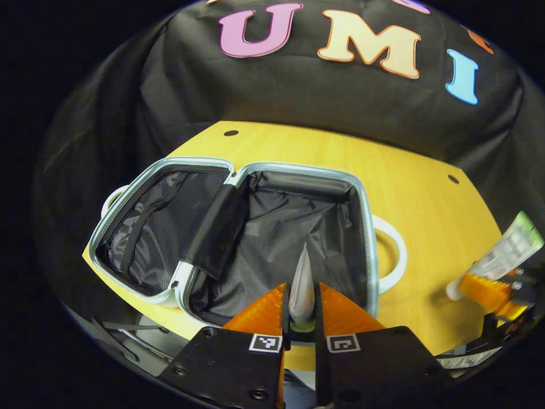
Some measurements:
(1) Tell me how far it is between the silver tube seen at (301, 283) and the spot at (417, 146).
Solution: 783 millimetres
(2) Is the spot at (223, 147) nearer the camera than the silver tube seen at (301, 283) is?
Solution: No
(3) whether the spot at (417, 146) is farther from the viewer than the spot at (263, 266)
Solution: Yes
